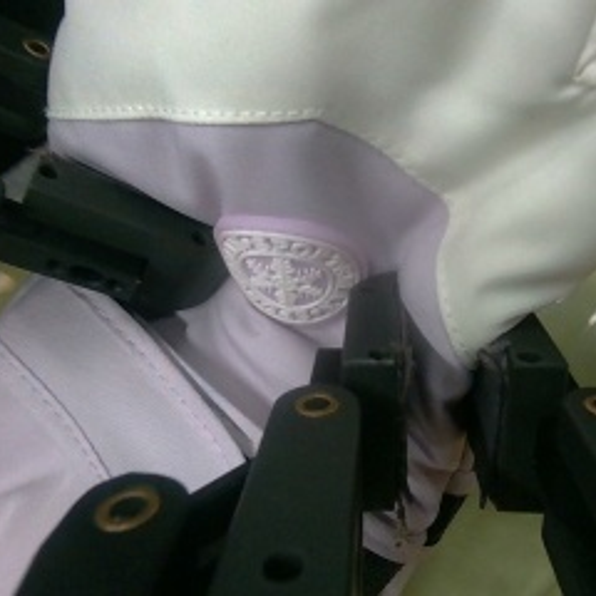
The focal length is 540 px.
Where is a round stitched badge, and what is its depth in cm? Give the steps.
Pixel: (289, 269)
Edges: (224, 256), (347, 297)
Size in the image = sqrt((347 - 224)**2 + (297 - 256)**2) = 130 px
Physical size ~ 2.1 cm
Distance = focal length * physical size / size in the image = 540 * 2.1 / 130 = 8.7 cm
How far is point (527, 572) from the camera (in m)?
0.175
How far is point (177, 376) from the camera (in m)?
0.093
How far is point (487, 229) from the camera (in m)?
0.079
